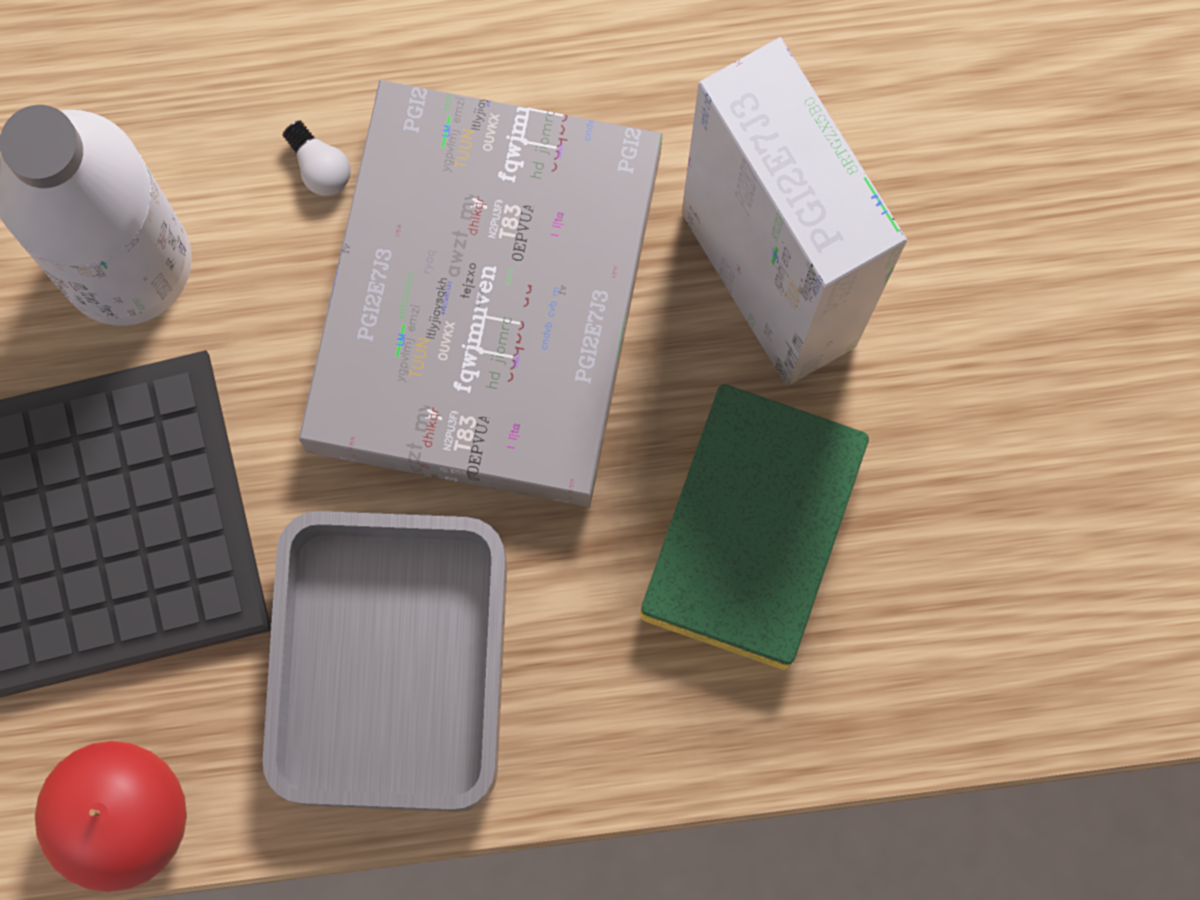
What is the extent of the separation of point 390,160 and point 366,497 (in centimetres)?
15.2

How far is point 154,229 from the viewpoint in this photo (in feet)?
3.313

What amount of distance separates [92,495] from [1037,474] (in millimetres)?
424

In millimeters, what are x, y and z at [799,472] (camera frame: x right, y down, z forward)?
(88, 10, 1049)

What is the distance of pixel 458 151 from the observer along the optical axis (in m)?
1.071

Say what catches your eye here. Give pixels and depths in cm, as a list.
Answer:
- bulb [317, 160]: 108.1 cm
- box [786, 212]: 91.3 cm

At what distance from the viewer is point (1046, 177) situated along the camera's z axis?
1104mm

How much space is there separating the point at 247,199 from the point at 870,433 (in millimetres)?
306

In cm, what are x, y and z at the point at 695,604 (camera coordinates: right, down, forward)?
(4.2, 6.7, 103.8)

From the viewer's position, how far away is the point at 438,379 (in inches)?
41.38

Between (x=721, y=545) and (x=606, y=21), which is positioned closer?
(x=721, y=545)

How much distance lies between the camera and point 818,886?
179.6cm

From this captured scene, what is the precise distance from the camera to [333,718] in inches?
41.45

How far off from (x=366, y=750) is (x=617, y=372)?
20.4cm

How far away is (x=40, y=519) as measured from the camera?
1055mm

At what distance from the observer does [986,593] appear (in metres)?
1.067
